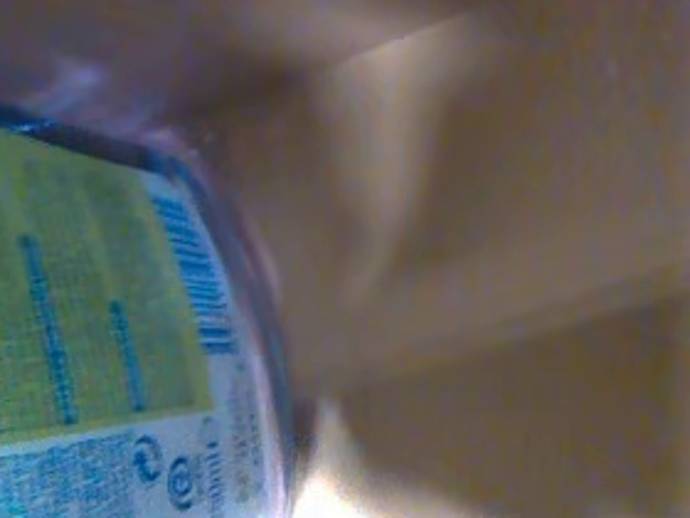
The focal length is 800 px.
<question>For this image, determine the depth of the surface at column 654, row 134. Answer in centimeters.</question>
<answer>12.7</answer>
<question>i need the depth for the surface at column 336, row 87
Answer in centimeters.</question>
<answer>14.5</answer>
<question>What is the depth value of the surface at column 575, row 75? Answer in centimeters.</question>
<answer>13.1</answer>
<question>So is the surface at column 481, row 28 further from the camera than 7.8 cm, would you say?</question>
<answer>Yes</answer>
